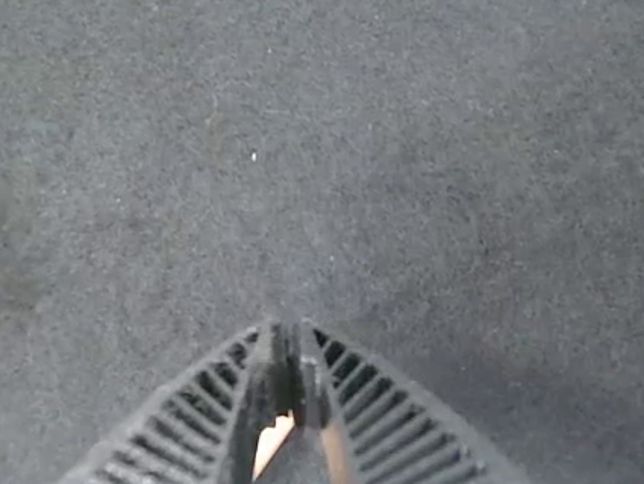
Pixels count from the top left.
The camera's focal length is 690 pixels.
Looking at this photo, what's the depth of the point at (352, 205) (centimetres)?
The point at (352, 205) sits about 15.5 cm away.
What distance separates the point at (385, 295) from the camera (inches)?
The point at (385, 295) sits about 5.9 in away.
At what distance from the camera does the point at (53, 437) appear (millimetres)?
160 mm or so.
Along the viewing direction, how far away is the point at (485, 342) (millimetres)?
About 144 mm from the camera.
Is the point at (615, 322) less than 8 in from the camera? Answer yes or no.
yes
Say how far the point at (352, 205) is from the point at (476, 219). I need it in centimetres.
Around 2.8 cm, point to point.
